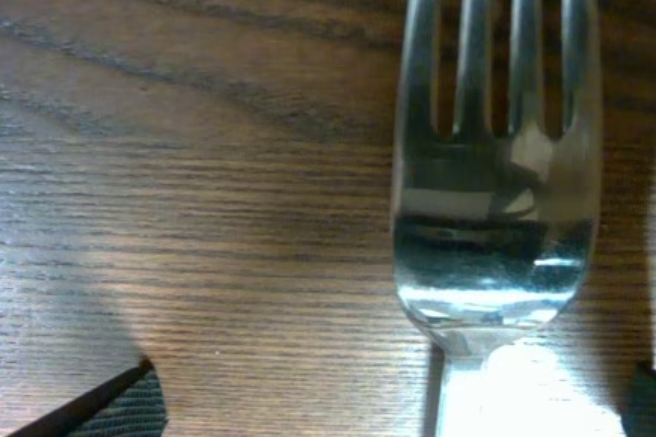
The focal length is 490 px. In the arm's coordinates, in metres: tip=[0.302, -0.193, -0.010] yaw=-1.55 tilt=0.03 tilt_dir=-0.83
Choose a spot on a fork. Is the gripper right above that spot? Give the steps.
Fork: at (493, 192)
Spot straight below the gripper: (386, 389)
Error right in the picture ~ 0.014 m
Error up in the picture ~ 0.048 m
Picture right, in the arm's axes = (cos(yaw), sin(yaw)) = (cos(-1.55), sin(-1.55)) = (0.021, -1.000)
Picture up, in the arm's axes = (-sin(yaw), cos(yaw)) = (1.000, 0.021)
Move = error right * picture right + error up * picture up = 0.014 * (0.021, -1.000) + 0.048 * (1.000, 0.021) = (0.048, -0.013) m
Goal = tip + move = (0.302, -0.193) + (0.048, -0.013) = (0.350, -0.206) m
Length of the move = sqrt(0.048**2 + (-0.013)**2) = 0.050 m
Lined up (within 0.02 m)? 0.050 >= 0.02, so no
